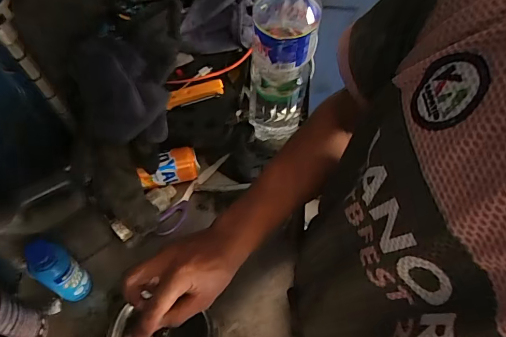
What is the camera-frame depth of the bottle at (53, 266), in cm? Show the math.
Edges: (25, 246), (89, 294)
Actual span across the line of sight ≈ 10.8 cm
Apparent span = √((89 - 25)² + (294 - 246)²) = 80 px
Focal length ≈ 380 px
Depth = focal length × actual span / apparent span = 380 × 10.8 / 80 = 51.3 cm
